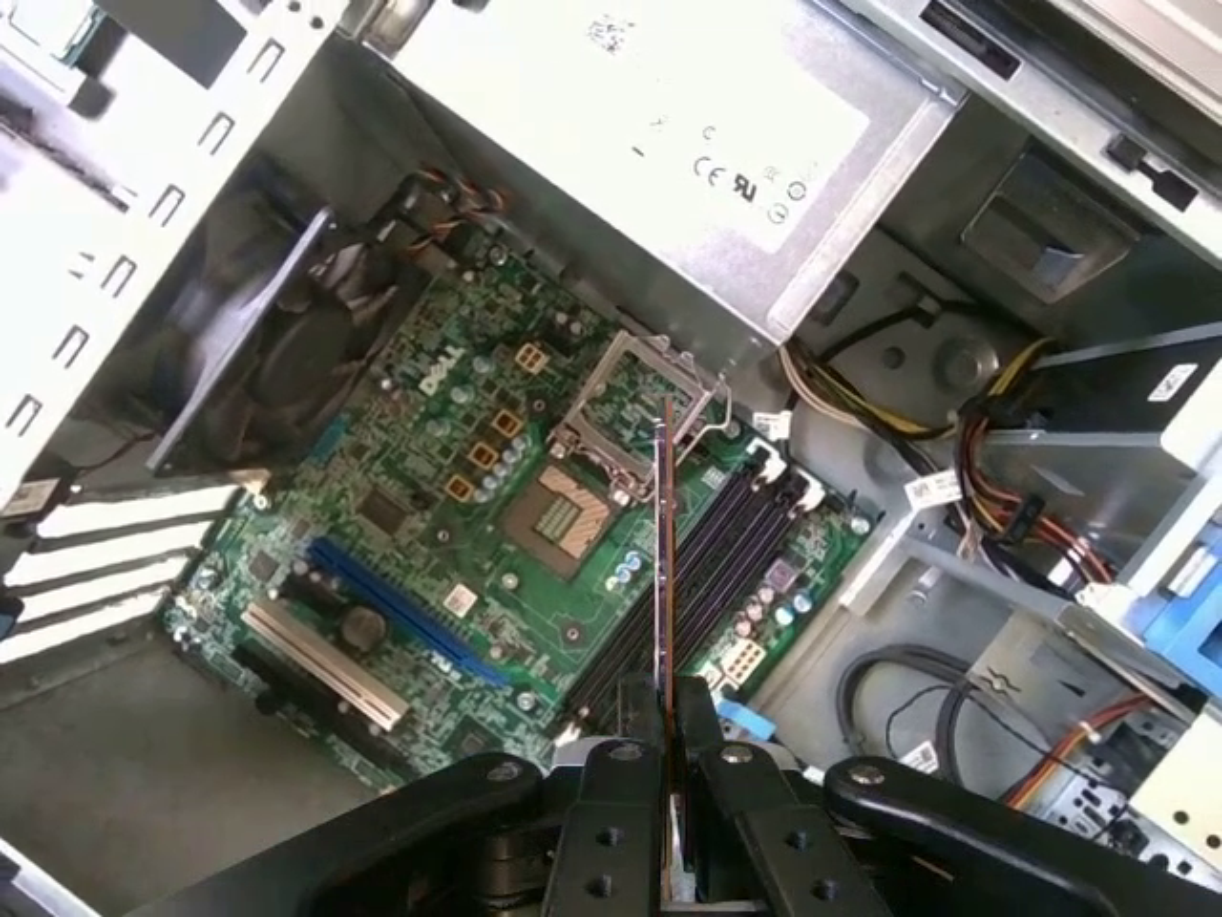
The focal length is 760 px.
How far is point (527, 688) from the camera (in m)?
0.352
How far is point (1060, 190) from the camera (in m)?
0.192
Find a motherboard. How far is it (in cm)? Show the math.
Position in the image: (430, 597)
Opposite edges: (356, 772), (686, 359)
Size in the image = √((686 - 356)² + (772 - 359)²) = 529 px
Real size ≈ 24.8 cm
Distance = focal length × real size / size in the image = 760 × 24.8 / 529 = 35.6 cm
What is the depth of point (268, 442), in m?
0.266
